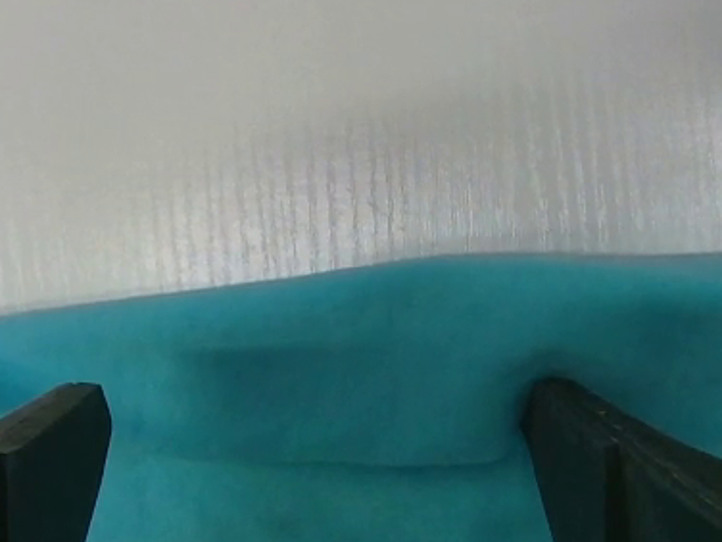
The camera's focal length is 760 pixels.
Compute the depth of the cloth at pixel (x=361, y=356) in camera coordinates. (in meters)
Roughly 0.162m
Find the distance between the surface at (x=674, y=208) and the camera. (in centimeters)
Roughly 14.5cm
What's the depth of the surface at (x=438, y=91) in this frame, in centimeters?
Roughly 15.6cm
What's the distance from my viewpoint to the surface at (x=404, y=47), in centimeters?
Roughly 15.7cm
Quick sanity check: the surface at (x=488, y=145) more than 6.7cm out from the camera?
Yep
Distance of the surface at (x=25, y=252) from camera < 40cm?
Yep
